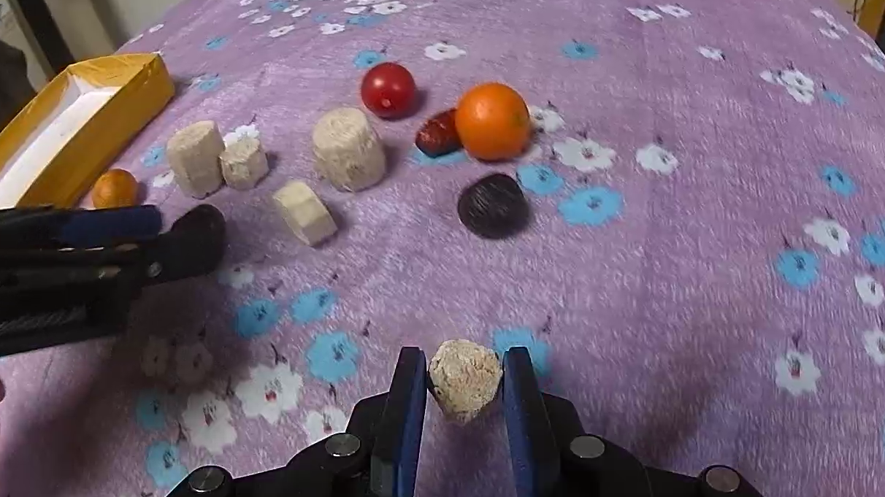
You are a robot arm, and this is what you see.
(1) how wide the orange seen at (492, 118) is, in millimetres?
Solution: Approximately 32 millimetres.
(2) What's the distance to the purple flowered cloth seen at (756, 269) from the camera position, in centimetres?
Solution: About 15.0 centimetres.
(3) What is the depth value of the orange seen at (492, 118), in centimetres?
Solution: Roughly 18.2 centimetres.
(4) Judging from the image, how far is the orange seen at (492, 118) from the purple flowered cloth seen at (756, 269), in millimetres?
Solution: Around 125 millimetres, point to point.
